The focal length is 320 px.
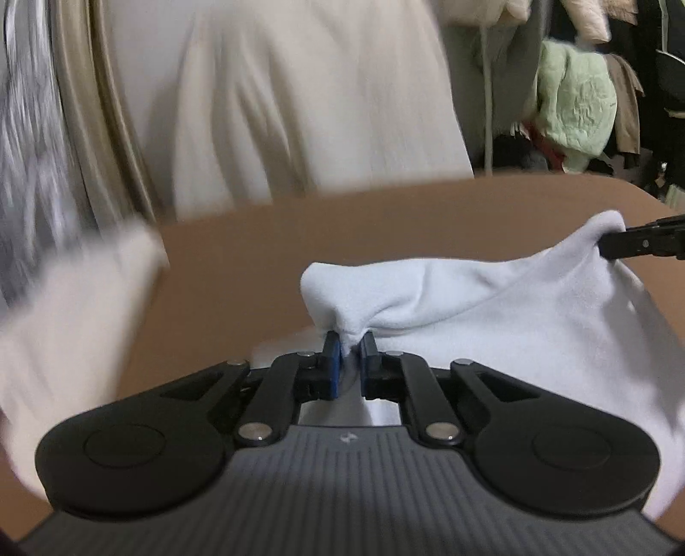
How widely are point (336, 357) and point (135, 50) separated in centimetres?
129.5

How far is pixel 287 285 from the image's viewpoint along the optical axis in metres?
0.418

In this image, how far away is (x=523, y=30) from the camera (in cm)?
60.9

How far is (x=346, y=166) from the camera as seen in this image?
71.6cm

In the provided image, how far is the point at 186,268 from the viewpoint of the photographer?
1.610 ft

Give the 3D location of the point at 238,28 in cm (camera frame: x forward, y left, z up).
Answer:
(50.8, 23.1, 52.9)

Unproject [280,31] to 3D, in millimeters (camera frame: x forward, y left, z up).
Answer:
(527, 140, 520)

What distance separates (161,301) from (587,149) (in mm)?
1413

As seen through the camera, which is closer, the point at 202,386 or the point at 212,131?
the point at 202,386

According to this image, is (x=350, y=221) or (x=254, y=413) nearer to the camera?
(x=254, y=413)

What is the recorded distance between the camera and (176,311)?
1.308 ft

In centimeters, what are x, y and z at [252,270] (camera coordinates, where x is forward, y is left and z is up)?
(46.1, 13.9, 0.4)

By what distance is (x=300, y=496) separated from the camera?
0.150ft

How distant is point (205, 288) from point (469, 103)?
3.449ft

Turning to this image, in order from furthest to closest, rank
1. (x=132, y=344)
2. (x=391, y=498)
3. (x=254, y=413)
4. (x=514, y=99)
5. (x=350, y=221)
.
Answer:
1. (x=514, y=99)
2. (x=350, y=221)
3. (x=132, y=344)
4. (x=254, y=413)
5. (x=391, y=498)

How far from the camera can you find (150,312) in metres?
0.394

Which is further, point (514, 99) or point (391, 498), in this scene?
point (514, 99)

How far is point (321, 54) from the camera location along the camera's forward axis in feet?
1.987

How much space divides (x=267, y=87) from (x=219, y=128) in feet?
0.487

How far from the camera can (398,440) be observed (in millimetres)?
61

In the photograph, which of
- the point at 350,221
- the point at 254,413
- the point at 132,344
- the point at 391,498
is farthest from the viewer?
the point at 350,221

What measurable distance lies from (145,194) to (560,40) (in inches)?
64.12

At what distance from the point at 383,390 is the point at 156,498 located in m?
0.077
